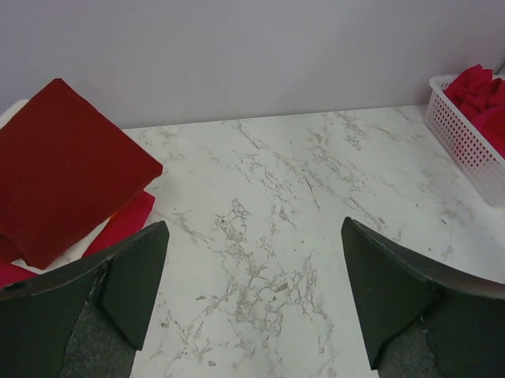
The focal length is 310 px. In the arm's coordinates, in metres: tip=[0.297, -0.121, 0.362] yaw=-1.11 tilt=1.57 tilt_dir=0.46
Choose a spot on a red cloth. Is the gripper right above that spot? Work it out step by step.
Red cloth: pixel (129, 220)
Where the gripper would land: (230, 367)
Offset right in the image ≈ -0.174 m
Offset up in the image ≈ 0.197 m
Image right, in the arm's axes = (cos(yaw), sin(yaw)) = (cos(-1.11), sin(-1.11)) = (0.445, -0.896)
Image up, in the arm's axes = (-sin(yaw), cos(yaw)) = (0.896, 0.445)
Move = offset right × image right + offset up × image up = -0.174 × (0.445, -0.896) + 0.197 × (0.896, 0.445) = (0.099, 0.244) m
Goal = tip + move = (0.297, -0.121) + (0.099, 0.244) = (0.396, 0.123) m
Distance to move = √(0.099² + 0.244²) = 0.263 m
Lined up (within 0.02 m)? 0.263 ≥ 0.02, so no
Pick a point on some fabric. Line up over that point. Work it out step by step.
Fabric: pixel (72, 169)
Where the gripper would land: (230, 367)
Offset right in the image ≈ -0.222 m
Offset up in the image ≈ 0.198 m
Image right, in the arm's axes = (cos(yaw), sin(yaw)) = (cos(-1.11), sin(-1.11)) = (0.445, -0.896)
Image up, in the arm's axes = (-sin(yaw), cos(yaw)) = (0.896, 0.445)
Move = offset right × image right + offset up × image up = -0.222 × (0.445, -0.896) + 0.198 × (0.896, 0.445) = (0.079, 0.287) m
Goal = tip + move = (0.297, -0.121) + (0.079, 0.287) = (0.376, 0.166) m
Distance to move = √(0.079² + 0.287²) = 0.298 m
Already lined up (within 0.02 m)? 0.298 ≥ 0.02, so no
